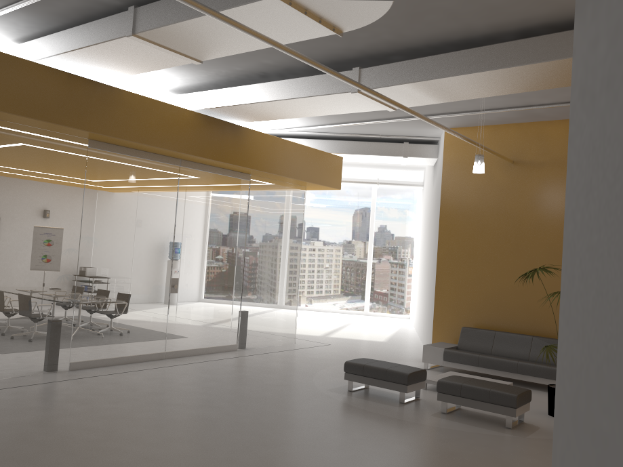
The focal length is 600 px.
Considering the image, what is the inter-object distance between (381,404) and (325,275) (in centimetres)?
1223

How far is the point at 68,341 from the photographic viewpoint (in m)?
8.37

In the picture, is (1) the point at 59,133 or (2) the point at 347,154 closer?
(1) the point at 59,133

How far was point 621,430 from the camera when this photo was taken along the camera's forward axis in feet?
8.69

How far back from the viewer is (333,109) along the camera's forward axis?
29.0 ft

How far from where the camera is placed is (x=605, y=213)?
2998 millimetres

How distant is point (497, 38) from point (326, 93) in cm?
227

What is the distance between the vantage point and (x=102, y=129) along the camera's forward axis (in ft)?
26.6

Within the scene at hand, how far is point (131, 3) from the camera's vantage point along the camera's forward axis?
6.60 metres

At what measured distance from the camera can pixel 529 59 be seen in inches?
255

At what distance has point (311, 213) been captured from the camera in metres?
20.1

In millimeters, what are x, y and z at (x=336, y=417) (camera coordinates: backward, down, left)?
(-7008, 2134, -291)

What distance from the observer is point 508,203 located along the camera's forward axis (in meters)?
10.9

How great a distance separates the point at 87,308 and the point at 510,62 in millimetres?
6476

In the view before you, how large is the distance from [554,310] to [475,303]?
140 cm

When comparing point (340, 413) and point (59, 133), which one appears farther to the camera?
point (59, 133)

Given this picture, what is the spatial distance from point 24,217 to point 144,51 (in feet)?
8.98

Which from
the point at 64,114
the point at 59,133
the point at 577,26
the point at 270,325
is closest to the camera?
the point at 577,26

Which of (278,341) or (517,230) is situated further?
(278,341)

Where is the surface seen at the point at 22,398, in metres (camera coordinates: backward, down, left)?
(-6.79, 1.88, 3.29)

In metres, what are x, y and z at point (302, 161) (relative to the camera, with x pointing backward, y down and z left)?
(-11.69, -1.40, 0.18)

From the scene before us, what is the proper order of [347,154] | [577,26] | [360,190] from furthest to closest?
[360,190]
[347,154]
[577,26]

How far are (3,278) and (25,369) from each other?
125cm
